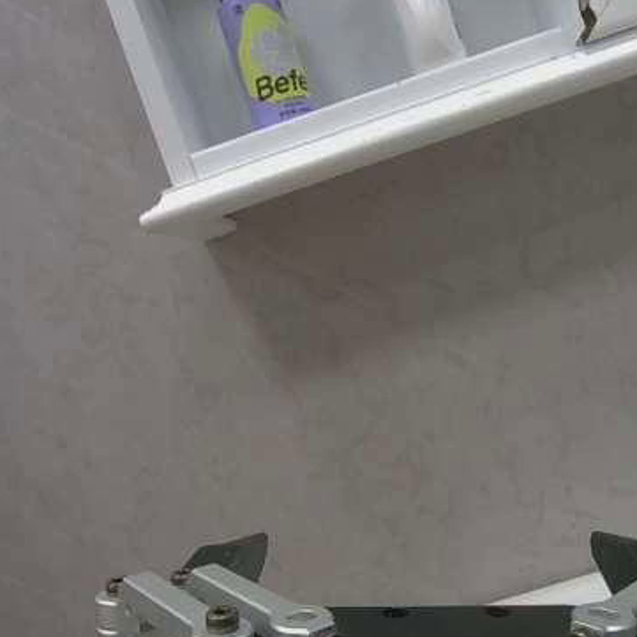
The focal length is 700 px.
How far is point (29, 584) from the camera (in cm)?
43.5
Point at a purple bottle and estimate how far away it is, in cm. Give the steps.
Position in the image: (253, 20)
Edges: (229, 45), (289, 24)
Size in the image = sqrt((289 - 229)**2 + (45 - 24)**2) = 64 px
Physical size ~ 3.1 cm
Depth = focal length * physical size / size in the image = 700 * 3.1 / 64 = 33.9 cm
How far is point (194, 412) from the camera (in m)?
0.419
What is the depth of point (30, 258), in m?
0.404
